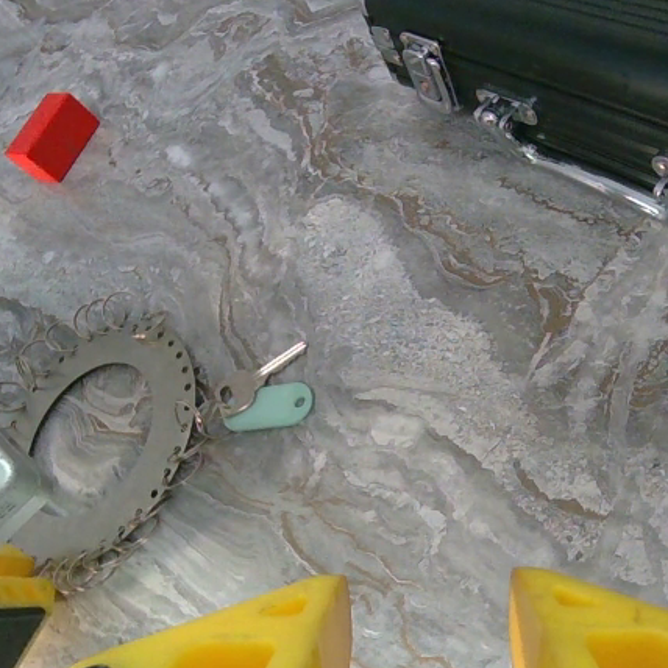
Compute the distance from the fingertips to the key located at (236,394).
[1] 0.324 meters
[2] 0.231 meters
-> 2
